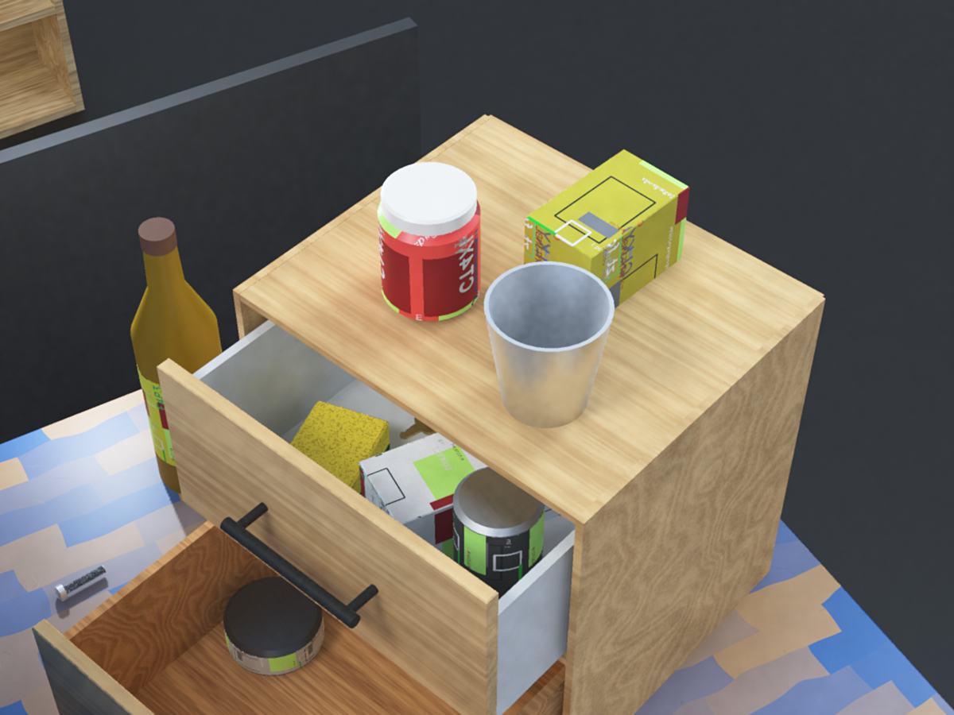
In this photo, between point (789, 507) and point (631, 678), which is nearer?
point (631, 678)

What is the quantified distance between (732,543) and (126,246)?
2.758 ft

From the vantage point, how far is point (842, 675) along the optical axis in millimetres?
1448

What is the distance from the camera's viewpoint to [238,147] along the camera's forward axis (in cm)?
189.8

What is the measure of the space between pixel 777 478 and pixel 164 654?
0.54 meters

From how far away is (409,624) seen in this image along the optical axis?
3.907 feet

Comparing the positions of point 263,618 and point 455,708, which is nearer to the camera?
point 455,708

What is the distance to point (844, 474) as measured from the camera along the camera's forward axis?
2.66 meters

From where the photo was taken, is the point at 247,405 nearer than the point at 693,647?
Yes

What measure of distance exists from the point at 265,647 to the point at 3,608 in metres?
0.26

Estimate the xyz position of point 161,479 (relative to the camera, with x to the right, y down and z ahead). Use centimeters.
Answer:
(-30.0, 11.6, 160.1)

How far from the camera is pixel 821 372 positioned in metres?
2.82

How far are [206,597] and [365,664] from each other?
0.15 meters

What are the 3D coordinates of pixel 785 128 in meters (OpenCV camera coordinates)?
(0.602, -0.448, 3.280)

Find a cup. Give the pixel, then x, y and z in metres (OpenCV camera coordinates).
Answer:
[547,322], at (0.050, -0.025, 1.205)

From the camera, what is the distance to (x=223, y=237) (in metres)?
1.97

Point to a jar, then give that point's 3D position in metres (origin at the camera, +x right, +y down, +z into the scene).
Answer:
(429, 241), at (-0.034, -0.083, 1.203)

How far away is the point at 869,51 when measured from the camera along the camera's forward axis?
3.46 m

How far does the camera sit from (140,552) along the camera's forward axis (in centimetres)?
154.1
